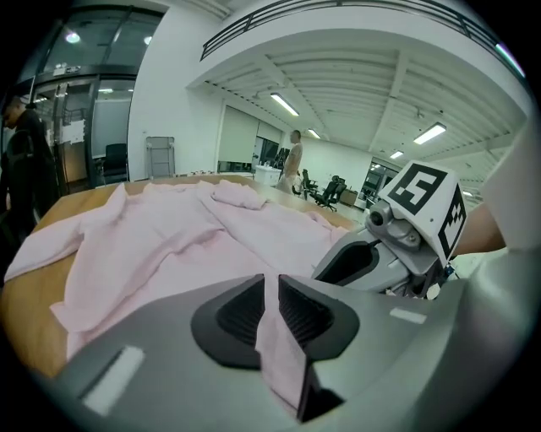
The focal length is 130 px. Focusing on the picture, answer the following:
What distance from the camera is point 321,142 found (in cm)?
536.0

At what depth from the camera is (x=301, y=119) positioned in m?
3.953

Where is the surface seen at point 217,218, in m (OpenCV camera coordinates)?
(-0.119, 0.011, 0.286)

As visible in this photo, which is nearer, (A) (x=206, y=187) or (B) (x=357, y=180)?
(A) (x=206, y=187)

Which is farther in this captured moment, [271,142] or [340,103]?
[271,142]

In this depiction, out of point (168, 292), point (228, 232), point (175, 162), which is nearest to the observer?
point (168, 292)

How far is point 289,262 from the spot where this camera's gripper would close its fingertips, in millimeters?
110

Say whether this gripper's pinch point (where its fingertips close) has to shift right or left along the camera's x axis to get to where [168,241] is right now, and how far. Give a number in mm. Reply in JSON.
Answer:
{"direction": "left", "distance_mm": 171}

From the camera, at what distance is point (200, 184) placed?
0.483 metres

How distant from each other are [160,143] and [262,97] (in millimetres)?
2948

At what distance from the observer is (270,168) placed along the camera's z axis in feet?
14.778

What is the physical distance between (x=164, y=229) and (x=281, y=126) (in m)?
6.317

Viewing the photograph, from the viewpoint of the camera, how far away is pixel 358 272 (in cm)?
11.1

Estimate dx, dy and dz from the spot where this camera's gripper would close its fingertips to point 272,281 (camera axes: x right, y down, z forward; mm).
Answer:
(-2, 47, 65)

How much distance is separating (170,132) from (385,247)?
3.726m

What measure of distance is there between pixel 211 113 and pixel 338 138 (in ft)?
16.157

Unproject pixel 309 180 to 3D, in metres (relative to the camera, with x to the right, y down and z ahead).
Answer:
(1.795, -1.428, 5.326)

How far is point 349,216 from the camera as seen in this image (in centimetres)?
397.7

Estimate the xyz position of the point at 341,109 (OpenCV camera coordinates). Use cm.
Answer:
(178.1, -254.6, 232.2)

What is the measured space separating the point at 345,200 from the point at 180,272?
6.125 m

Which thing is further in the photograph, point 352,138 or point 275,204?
point 352,138

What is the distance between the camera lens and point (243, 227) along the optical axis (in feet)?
0.916

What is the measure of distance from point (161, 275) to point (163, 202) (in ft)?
0.849

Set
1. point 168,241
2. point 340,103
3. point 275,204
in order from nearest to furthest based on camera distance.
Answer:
point 168,241, point 275,204, point 340,103

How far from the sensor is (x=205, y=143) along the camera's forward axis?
10.000 feet

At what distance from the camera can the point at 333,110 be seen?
99.52 inches

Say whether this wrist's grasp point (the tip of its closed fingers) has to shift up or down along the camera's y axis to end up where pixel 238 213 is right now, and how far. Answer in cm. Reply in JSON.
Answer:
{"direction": "up", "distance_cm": 5.5}
